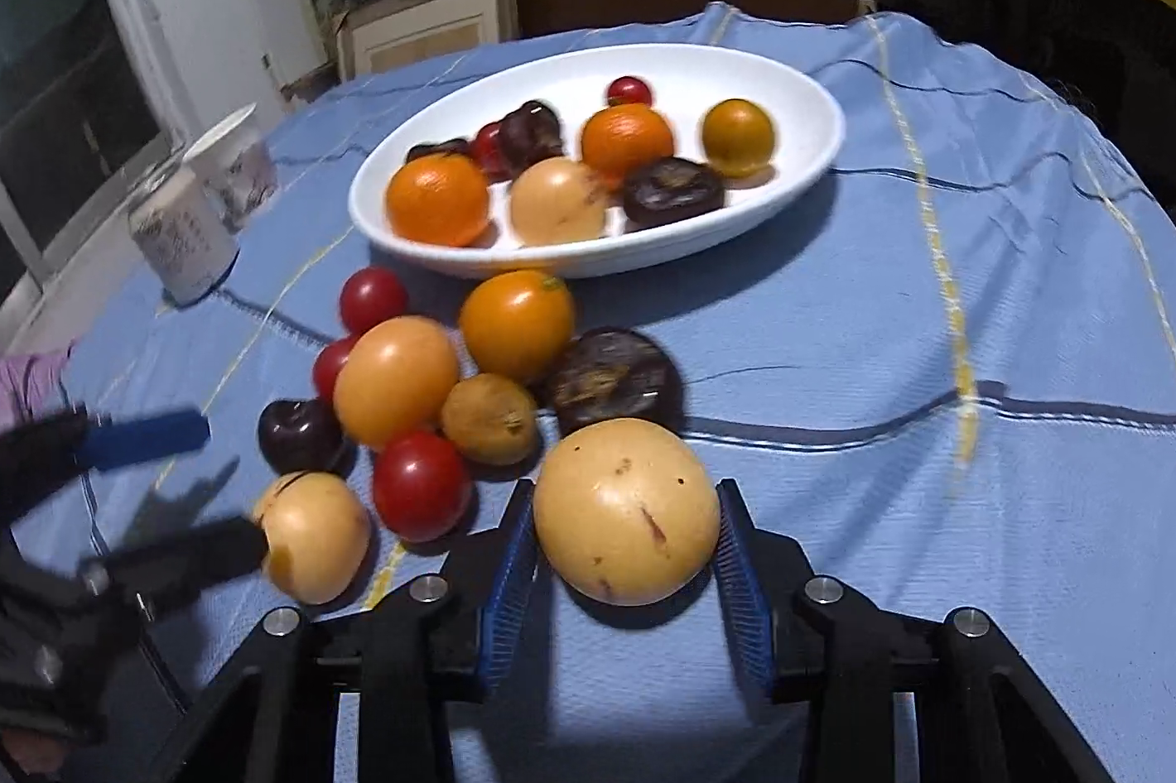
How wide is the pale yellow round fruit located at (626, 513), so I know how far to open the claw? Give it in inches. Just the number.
1.5

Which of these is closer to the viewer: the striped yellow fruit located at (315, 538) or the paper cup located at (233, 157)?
striped yellow fruit

